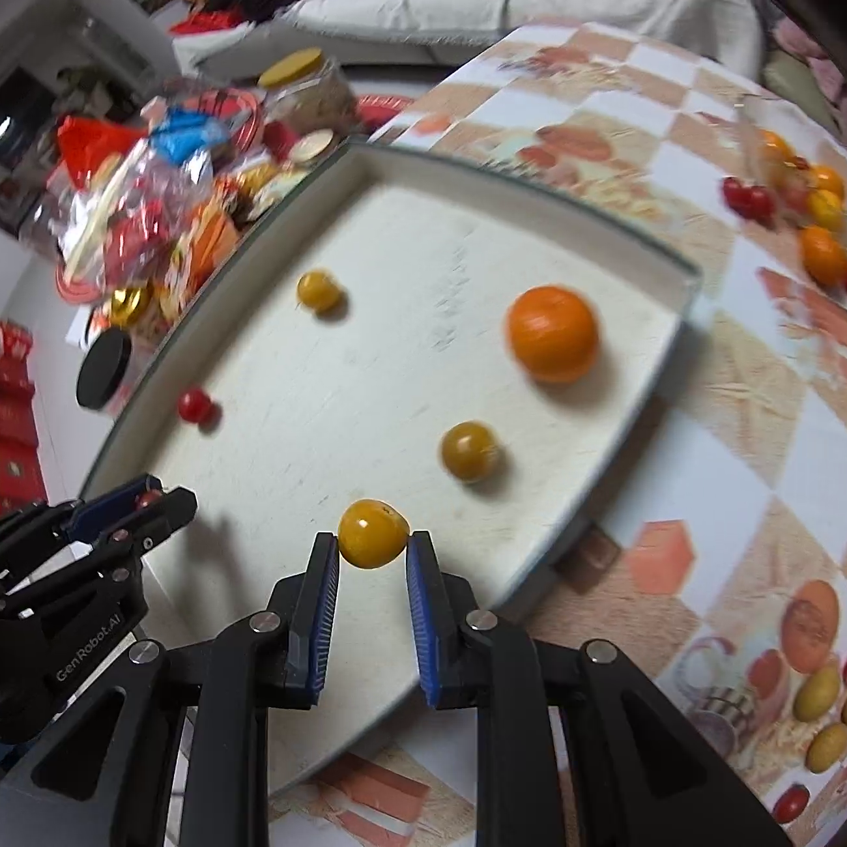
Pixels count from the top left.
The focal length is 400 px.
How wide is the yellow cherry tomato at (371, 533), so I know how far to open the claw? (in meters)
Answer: 0.020 m
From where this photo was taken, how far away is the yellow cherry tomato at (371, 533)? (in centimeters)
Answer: 11.6 cm
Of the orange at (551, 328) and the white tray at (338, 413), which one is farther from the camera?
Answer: The white tray
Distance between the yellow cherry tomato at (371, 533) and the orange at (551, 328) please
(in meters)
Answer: 0.093 m
